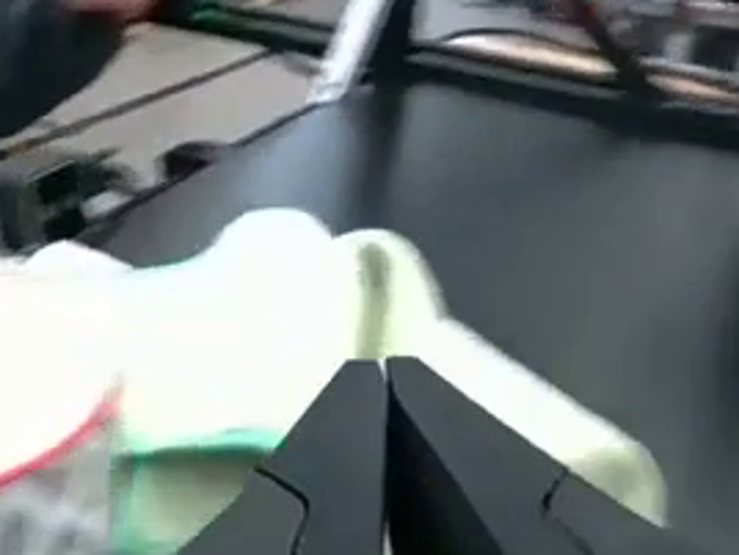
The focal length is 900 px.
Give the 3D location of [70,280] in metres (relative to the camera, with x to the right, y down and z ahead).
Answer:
(-0.139, 0.001, 0.402)

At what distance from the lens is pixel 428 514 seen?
8.2 centimetres

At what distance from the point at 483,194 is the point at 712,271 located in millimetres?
138

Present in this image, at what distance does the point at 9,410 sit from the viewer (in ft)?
0.59

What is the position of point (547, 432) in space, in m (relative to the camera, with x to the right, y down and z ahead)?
(0.056, 0.049, 0.296)

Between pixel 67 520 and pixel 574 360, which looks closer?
pixel 67 520

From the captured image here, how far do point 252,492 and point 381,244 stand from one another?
249 mm

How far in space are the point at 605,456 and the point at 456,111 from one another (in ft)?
1.42

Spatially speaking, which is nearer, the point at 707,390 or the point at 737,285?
the point at 707,390

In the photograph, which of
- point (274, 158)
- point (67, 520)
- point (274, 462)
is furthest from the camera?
point (274, 158)

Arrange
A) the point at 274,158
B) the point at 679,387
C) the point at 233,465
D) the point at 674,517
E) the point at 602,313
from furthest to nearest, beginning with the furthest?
the point at 274,158, the point at 602,313, the point at 679,387, the point at 674,517, the point at 233,465

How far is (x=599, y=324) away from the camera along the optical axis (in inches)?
17.35

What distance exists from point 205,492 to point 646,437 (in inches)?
7.21

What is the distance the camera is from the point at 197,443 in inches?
11.07

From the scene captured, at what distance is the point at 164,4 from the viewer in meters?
0.84

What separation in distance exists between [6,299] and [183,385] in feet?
0.35

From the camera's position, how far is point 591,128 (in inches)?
27.05

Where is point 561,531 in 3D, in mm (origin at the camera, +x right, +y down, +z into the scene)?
(13, 18, 66)

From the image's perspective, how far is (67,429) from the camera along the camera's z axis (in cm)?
17.9

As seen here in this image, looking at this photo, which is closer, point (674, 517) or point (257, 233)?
point (674, 517)

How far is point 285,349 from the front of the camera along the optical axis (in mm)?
288

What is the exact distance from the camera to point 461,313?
0.44m

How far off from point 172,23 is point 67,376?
0.71 meters
